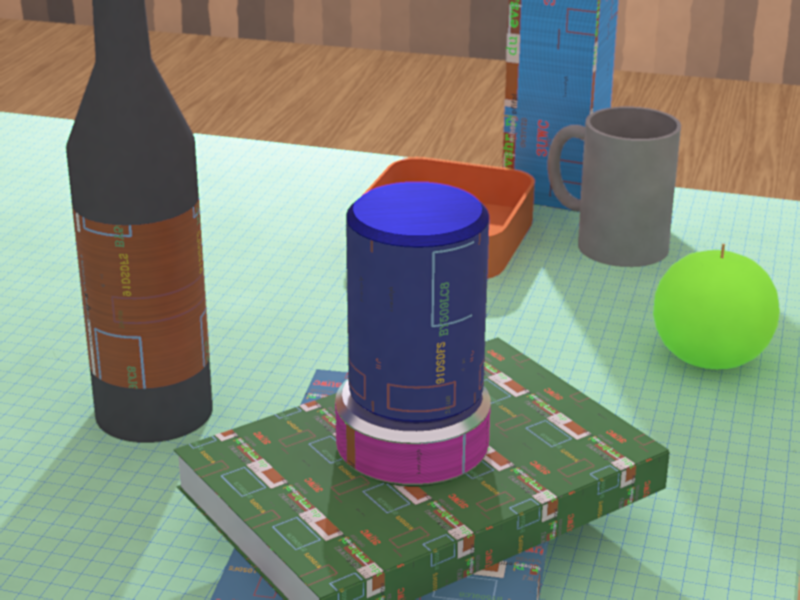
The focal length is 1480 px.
Q1. Give me the range from the camera to the can at (416, 301).
A1. 74 cm

Q2. Depth estimate for the spot at pixel (449, 163), please.
A2. 124 cm

Q3. need distance the book at (424, 530) to the spot at pixel (404, 340)
A3. 10 cm

Q4. Out of the mug at (622, 184) and the book at (424, 530), which is closer in?
A4. the book

Q5. Between the spot at pixel (105, 274) and the spot at pixel (514, 203), what's closest to the camera?
A5. the spot at pixel (105, 274)

Q6. Is the spot at pixel (155, 321) in excess of 200 cm from the lens?
A6. no

